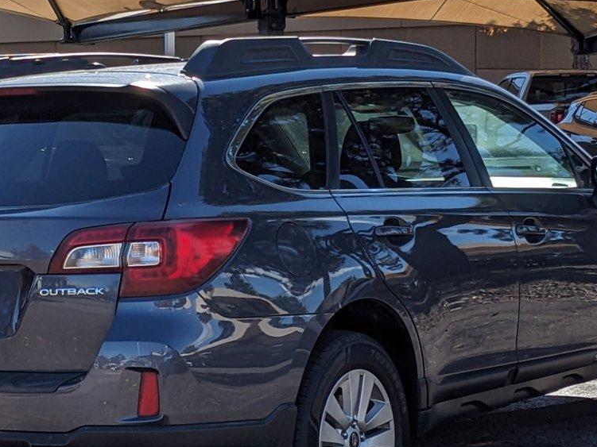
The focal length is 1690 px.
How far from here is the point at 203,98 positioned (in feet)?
18.6

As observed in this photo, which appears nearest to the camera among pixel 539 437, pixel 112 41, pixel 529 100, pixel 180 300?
pixel 180 300

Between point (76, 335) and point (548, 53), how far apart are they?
98.0 ft

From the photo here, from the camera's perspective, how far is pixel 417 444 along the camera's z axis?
7681 mm

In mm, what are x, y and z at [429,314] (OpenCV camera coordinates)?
(484, 335, 6268)

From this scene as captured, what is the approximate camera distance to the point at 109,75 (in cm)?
589

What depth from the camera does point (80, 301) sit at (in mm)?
5272

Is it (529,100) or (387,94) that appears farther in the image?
(529,100)

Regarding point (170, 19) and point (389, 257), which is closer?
point (389, 257)

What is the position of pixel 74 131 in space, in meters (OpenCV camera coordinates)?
(-0.75, -0.31, 5.65)

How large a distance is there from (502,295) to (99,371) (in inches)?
81.7

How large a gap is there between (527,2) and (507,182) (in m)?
23.6

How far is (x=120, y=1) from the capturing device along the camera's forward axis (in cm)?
2686

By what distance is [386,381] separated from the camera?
6.01 m

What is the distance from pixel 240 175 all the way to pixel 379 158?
0.91 meters

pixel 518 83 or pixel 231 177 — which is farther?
pixel 518 83

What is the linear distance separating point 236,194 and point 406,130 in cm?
127

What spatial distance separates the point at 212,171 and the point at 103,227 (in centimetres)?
44

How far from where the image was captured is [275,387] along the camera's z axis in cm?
549

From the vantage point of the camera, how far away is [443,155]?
674 cm

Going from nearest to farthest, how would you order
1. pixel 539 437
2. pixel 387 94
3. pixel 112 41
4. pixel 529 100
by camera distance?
1. pixel 387 94
2. pixel 539 437
3. pixel 529 100
4. pixel 112 41

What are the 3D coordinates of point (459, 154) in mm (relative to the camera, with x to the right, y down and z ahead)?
(646, -277, 6820)

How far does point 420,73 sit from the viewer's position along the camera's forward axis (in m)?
6.86
